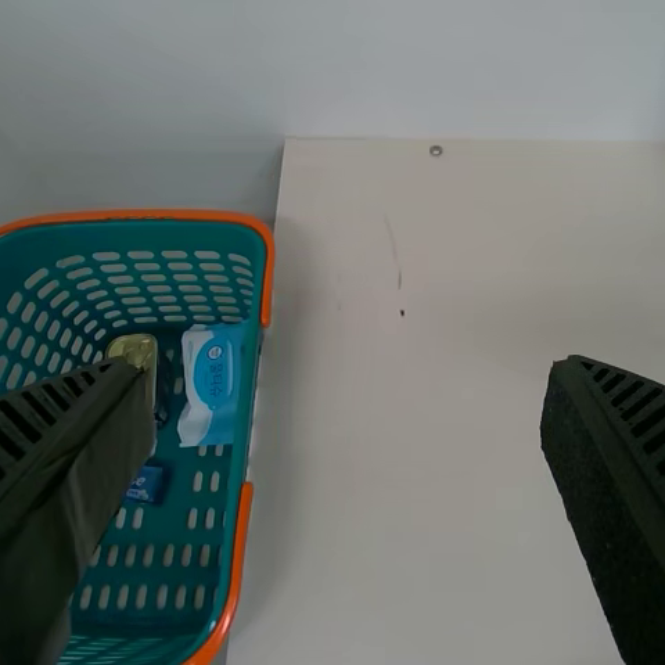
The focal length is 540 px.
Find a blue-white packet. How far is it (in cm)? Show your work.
Pixel: (211, 349)
Edges: (208, 445), (213, 326)
Span in the image = √((213 − 208)² + (445 − 326)²) = 119 px
Actual span ≈ 12.8 cm
Depth = focal length × actual span ÷ span in the image = 540 × 12.8 ÷ 119 = 58.1 cm
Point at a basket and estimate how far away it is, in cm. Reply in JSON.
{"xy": [45, 290], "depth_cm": 53.0}
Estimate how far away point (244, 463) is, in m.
0.381
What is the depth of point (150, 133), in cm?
59.3
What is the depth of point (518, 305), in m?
0.512
